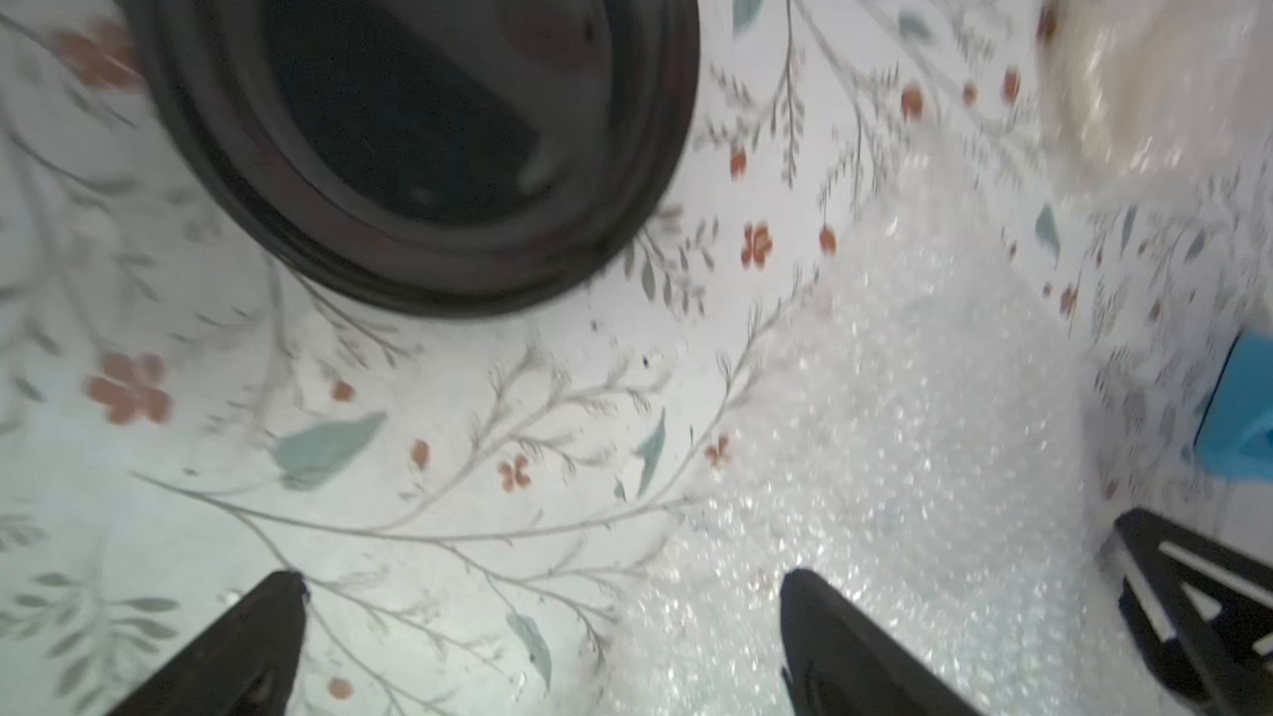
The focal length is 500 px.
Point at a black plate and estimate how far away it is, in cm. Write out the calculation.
Position in the image: (417, 42)
Edges: (151, 90), (694, 90)
Size in the image = 694 - 151 = 543 px
True size ≈ 15.3 cm
Distance = focal length · true size / size in the image = 500 · 15.3 / 543 = 14.1 cm
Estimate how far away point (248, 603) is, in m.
0.082
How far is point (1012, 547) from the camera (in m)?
0.264
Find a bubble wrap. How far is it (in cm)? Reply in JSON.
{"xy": [901, 470], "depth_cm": 22.8}
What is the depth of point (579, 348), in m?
0.167
